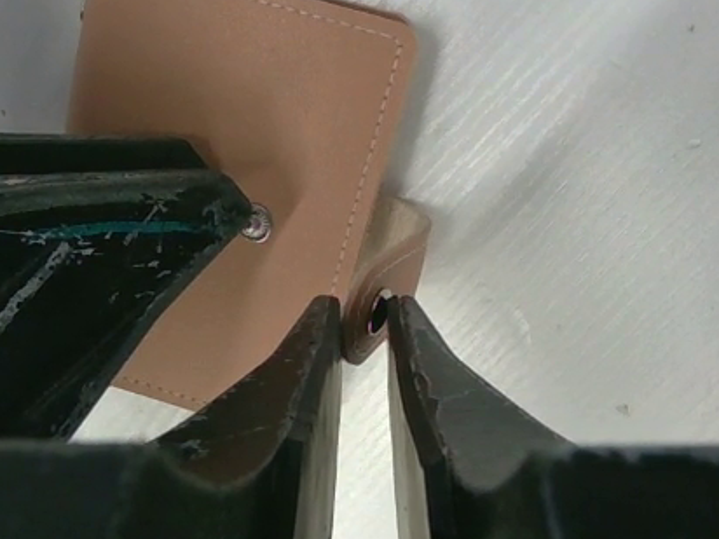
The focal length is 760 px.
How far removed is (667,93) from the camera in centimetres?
16.1

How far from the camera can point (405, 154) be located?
0.577 ft

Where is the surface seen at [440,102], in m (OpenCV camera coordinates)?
(0.019, -0.038, 0.170)

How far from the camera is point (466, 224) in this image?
0.179 m

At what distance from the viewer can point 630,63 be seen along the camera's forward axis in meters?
0.160

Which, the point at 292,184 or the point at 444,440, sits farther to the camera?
the point at 292,184

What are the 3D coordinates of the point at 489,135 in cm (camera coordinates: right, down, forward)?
(3.0, -3.1, 17.1)

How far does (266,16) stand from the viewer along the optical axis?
160mm

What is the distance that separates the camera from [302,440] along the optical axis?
81 millimetres

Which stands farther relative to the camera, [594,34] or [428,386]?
[594,34]

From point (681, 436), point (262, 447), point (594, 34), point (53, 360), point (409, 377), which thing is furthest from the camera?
point (681, 436)

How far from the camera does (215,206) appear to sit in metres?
0.145

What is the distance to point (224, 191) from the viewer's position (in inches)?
5.77

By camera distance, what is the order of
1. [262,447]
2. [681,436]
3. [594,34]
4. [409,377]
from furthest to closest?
[681,436], [594,34], [409,377], [262,447]

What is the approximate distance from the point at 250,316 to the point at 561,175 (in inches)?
3.12

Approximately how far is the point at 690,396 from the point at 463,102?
9.0 cm

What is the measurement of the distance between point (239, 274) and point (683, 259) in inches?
4.02

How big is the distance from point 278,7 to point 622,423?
0.129m

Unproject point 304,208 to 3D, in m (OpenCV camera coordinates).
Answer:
(-0.012, -0.014, 0.169)

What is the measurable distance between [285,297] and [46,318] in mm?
57

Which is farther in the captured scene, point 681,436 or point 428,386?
point 681,436

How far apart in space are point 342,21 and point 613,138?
6.5 centimetres

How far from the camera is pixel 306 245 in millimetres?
171
